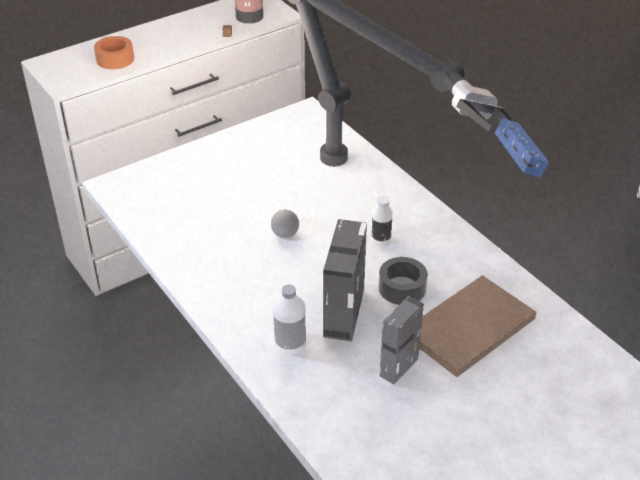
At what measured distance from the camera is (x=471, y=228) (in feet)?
7.818

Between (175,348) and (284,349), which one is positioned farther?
(175,348)

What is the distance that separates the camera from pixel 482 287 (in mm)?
2191

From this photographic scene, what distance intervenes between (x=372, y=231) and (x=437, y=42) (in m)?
2.345

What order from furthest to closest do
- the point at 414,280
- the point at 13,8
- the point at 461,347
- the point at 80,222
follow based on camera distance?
the point at 13,8 → the point at 80,222 → the point at 414,280 → the point at 461,347

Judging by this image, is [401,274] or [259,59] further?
[259,59]

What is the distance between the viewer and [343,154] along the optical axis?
2.558 meters

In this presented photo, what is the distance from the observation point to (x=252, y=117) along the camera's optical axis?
314.5cm

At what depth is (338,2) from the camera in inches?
92.06

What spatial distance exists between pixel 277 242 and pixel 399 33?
2426mm

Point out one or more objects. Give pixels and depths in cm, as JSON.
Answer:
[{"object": "box", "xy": [344, 279], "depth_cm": 197.9}, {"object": "bottle", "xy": [289, 321], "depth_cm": 200.3}]

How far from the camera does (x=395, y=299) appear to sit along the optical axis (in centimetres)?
217.5

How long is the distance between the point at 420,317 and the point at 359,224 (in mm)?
253

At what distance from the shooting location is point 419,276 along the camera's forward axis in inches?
86.78

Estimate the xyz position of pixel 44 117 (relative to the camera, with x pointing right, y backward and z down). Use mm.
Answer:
(-817, -2861, -363)

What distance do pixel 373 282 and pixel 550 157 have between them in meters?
1.779

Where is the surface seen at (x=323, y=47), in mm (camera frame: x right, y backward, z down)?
(9, -2393, -477)

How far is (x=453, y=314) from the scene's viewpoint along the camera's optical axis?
2.126 meters
